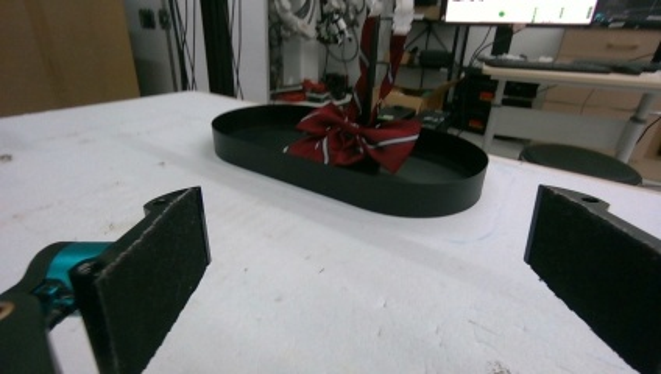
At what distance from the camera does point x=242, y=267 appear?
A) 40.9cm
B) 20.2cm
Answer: B) 20.2cm
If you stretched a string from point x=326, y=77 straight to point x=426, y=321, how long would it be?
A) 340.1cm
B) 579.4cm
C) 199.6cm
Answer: A) 340.1cm
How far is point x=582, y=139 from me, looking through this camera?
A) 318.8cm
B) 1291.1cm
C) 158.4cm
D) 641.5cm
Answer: C) 158.4cm
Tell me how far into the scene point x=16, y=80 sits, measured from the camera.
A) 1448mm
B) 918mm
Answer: A) 1448mm
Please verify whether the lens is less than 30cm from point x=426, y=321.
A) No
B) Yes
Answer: B) Yes
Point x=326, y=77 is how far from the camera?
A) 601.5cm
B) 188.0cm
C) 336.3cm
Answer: C) 336.3cm
